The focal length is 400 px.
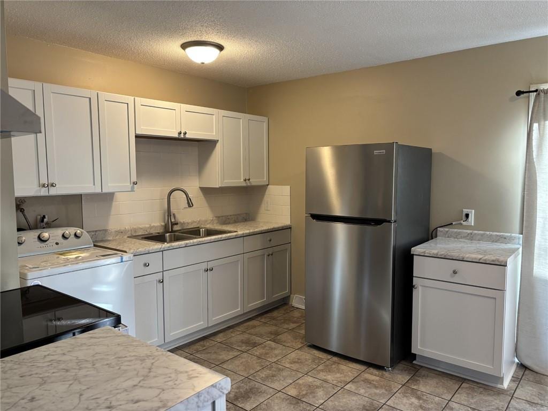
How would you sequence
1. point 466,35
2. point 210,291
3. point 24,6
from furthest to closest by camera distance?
1. point 210,291
2. point 466,35
3. point 24,6

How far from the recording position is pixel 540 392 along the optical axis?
8.27 feet

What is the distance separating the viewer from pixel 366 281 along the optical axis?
288 centimetres

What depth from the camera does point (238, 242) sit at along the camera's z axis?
3.61 meters

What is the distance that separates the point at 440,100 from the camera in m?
3.20

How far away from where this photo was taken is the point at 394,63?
342cm

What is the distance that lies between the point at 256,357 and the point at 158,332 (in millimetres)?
760

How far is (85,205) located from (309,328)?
6.58 ft

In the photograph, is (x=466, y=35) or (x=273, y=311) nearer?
(x=466, y=35)

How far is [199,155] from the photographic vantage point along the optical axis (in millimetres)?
3955

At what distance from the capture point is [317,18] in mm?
2428

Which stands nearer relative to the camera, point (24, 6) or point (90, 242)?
point (24, 6)

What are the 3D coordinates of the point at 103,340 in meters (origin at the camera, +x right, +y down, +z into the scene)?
(-0.52, 0.41, 1.23)

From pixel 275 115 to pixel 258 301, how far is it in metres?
1.92

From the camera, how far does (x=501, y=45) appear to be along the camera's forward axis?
2893mm

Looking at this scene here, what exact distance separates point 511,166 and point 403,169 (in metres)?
0.82

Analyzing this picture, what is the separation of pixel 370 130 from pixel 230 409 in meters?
2.51

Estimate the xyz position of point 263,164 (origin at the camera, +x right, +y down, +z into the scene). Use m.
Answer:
(-0.12, -0.44, 4.27)

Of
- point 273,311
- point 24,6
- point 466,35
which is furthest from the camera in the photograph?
point 273,311

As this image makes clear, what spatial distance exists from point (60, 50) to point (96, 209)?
1196mm

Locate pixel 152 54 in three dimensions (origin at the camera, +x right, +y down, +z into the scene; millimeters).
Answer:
(-949, -1184, 3150)

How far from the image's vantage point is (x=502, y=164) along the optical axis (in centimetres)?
294

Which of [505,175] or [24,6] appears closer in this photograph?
[24,6]
